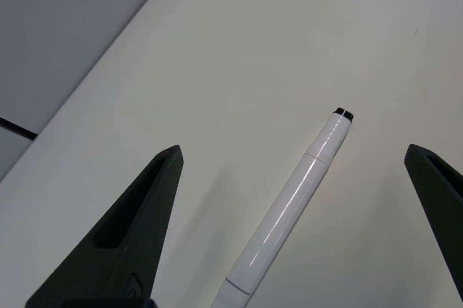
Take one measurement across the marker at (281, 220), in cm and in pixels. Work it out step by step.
Real size ≈ 1.8 cm
Endpoints: (267, 212), (292, 227)
Size in pixels = √((292 - 267)² + (227 - 212)²) = 29 px
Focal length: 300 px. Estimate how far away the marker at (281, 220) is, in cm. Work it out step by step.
Distance = focal length × real size / size in pixels = 300 × 1.8 / 29 = 18.6 cm
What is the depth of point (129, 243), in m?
0.07
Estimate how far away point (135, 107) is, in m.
0.20
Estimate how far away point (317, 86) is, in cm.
20.1
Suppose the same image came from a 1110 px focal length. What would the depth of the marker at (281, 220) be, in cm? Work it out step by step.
Distance = focal length × real size / size in pixels = 1110 × 1.8 / 29 = 68.9 cm
